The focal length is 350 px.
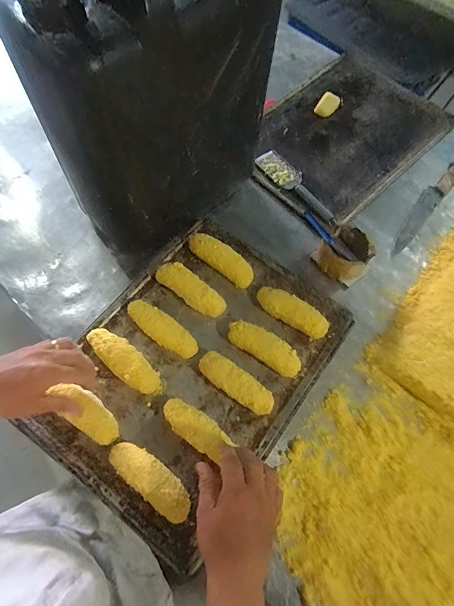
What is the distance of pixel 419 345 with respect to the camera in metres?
0.566

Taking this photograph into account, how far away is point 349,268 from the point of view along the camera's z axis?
2.100 ft

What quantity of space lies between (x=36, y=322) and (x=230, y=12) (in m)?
0.528

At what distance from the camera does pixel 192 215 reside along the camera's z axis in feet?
2.130

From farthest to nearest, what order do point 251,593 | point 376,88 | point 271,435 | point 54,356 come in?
1. point 376,88
2. point 271,435
3. point 54,356
4. point 251,593

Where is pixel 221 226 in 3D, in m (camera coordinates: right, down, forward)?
(-0.011, -0.145, 0.678)

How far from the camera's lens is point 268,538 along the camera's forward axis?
14.41 inches

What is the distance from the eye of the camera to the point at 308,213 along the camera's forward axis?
28.24 inches

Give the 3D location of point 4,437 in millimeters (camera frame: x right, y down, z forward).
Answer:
(-788, 477, 1209)

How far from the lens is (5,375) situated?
389mm

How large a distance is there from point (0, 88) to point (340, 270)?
885 millimetres

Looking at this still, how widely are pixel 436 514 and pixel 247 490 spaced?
0.312 metres

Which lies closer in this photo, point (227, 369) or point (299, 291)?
point (227, 369)

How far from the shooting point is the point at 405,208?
73.1cm

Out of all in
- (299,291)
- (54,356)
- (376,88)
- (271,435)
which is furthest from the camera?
(376,88)

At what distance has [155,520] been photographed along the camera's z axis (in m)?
0.450

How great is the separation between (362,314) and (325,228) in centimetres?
18.6

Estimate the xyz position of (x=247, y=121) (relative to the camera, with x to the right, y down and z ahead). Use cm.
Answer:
(3.3, -28.4, 56.1)

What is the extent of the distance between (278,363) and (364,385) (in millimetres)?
159

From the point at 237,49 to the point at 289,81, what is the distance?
50.1 cm

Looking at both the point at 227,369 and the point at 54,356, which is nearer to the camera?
the point at 54,356

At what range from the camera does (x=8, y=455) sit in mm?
1199
